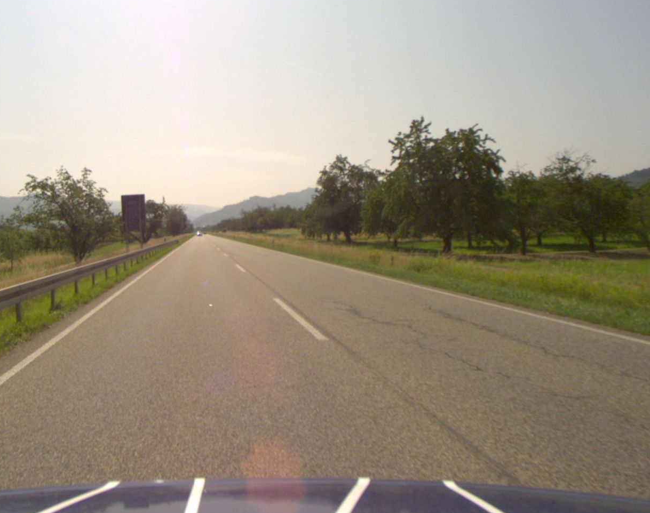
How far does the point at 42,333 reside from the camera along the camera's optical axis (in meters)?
7.35

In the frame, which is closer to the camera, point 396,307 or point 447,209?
point 396,307

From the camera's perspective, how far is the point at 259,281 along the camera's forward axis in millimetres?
15611

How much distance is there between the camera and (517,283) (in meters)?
14.3

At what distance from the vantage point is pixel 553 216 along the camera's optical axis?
46736 mm

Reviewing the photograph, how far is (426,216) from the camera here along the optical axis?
41977 millimetres

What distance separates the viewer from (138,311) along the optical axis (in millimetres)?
9849

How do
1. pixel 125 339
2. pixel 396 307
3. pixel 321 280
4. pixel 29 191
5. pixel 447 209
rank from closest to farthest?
pixel 125 339
pixel 396 307
pixel 321 280
pixel 29 191
pixel 447 209

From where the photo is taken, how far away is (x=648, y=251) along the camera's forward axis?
54.7 meters

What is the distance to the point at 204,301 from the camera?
1125 cm

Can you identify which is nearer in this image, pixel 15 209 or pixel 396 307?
pixel 396 307

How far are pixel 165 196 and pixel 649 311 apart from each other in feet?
206

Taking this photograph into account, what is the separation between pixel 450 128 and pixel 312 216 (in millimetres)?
39760

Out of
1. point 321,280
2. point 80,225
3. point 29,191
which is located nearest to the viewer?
point 321,280

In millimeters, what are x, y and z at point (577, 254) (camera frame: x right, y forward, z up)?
(21421, 50862, 325)

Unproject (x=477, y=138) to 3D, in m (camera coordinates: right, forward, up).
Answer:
(12.00, 45.01, 9.96)

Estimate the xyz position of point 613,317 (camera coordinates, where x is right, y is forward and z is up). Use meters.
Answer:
(4.36, 9.23, -0.94)

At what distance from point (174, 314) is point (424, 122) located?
122 feet

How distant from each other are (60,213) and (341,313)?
2353 centimetres

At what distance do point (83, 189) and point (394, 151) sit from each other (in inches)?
991

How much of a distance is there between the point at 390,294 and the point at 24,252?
155ft

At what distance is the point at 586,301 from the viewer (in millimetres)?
11947

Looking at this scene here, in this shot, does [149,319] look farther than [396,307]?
No
